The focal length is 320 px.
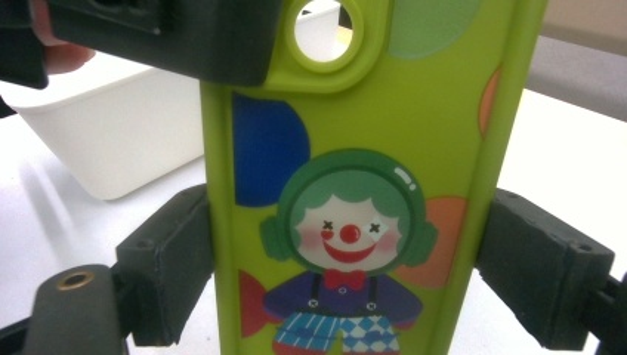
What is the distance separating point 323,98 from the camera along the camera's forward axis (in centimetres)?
6.9

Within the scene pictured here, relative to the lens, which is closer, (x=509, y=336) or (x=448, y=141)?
(x=448, y=141)

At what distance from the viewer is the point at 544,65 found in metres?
1.836

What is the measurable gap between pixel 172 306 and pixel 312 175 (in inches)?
1.53

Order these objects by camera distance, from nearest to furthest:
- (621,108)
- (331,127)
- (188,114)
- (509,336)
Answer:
1. (331,127)
2. (509,336)
3. (188,114)
4. (621,108)

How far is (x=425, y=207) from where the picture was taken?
0.076 metres

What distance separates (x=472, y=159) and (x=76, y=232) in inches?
10.66

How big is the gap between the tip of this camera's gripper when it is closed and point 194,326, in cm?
13.5

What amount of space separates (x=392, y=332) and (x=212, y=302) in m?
0.143

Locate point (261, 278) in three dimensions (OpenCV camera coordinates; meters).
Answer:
(-0.013, 0.026, 0.082)

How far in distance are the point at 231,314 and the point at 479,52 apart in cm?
8.6

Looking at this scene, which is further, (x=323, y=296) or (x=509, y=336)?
(x=509, y=336)

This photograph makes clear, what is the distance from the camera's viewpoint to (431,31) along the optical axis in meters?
0.065

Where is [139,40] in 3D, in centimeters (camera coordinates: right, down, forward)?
(-3.3, -2.6, 6.1)

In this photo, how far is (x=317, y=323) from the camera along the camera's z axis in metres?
0.086

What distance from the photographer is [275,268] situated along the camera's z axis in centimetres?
8.1

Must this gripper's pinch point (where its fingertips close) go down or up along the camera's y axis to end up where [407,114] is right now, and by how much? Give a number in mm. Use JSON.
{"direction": "up", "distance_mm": 20}

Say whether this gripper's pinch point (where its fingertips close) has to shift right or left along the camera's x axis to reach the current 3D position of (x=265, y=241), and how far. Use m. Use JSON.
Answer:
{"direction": "left", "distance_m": 0.020}

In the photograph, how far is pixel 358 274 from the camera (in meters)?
0.081

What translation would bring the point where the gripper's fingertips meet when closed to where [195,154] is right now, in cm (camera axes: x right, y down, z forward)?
(-11.1, -2.6, 16.8)

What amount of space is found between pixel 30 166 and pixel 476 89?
36.6 centimetres

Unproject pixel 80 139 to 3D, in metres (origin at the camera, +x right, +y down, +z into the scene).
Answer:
(-0.154, -0.025, 0.211)

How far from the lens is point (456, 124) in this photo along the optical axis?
69 millimetres

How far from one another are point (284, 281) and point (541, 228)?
0.193 ft

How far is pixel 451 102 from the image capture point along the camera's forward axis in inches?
2.68

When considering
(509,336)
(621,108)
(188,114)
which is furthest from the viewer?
(621,108)

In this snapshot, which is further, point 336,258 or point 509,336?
point 509,336
